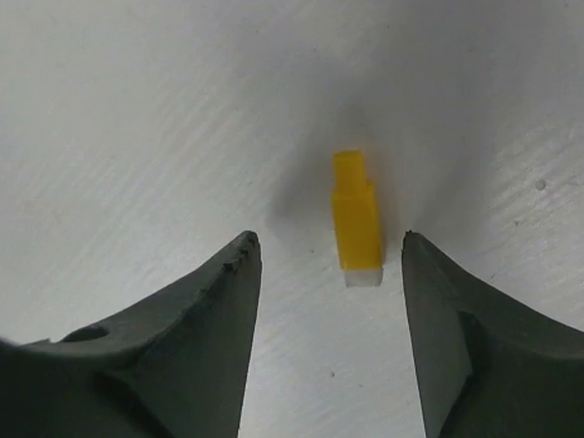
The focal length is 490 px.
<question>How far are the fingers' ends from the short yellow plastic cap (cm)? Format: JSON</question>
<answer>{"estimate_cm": 1.1}</answer>
